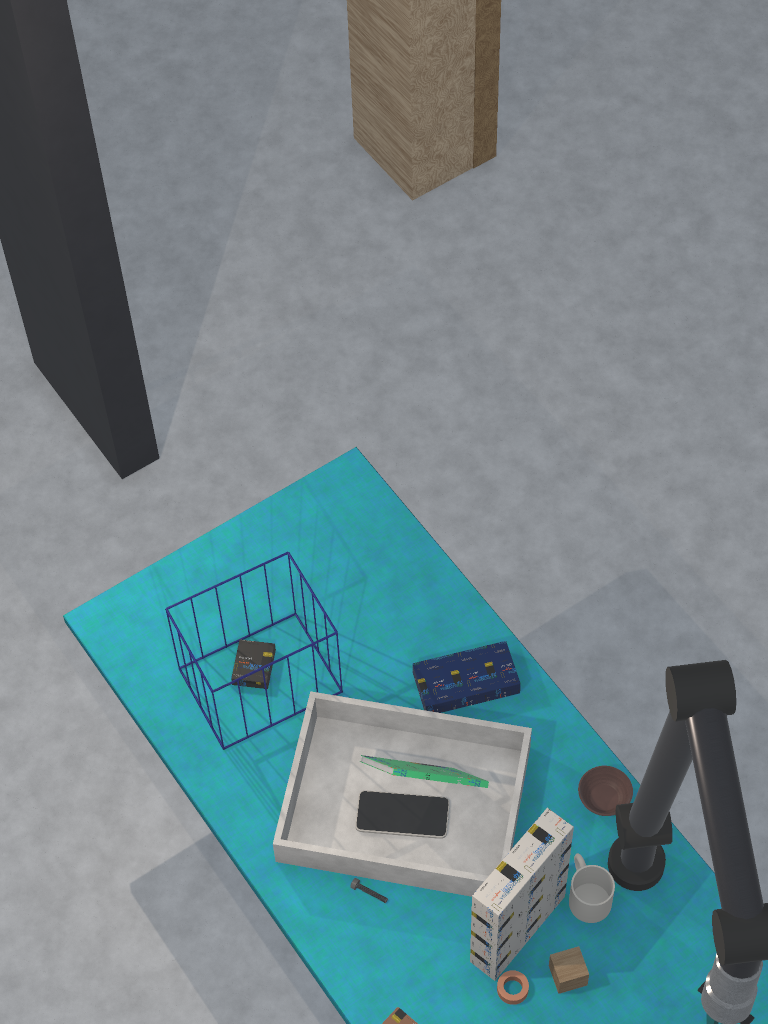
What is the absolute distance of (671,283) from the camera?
5.132 meters

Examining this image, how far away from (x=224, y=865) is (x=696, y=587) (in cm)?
123.7

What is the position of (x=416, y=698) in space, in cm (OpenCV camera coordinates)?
(5.9, 34.0, 373.9)

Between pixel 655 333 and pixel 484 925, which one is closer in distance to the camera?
pixel 484 925

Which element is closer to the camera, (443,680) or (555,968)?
(555,968)

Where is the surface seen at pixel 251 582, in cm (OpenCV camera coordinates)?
(-25.1, 13.3, 388.2)

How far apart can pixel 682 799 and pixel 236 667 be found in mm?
1137

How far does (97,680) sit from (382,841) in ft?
3.856

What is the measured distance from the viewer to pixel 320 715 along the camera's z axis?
3.713 m

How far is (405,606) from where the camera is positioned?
12.616ft

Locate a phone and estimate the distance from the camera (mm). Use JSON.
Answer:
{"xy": [402, 814], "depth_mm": 3601}

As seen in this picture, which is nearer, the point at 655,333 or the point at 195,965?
the point at 195,965

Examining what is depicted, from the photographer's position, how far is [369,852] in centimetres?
357.2

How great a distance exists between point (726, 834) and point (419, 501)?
6.995ft

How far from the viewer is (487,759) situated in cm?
366.5

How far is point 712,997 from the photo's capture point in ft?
9.366

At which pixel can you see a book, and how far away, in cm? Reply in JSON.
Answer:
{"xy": [424, 771], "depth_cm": 349.5}

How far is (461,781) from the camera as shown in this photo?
351.1cm

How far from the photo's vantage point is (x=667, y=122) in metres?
5.431
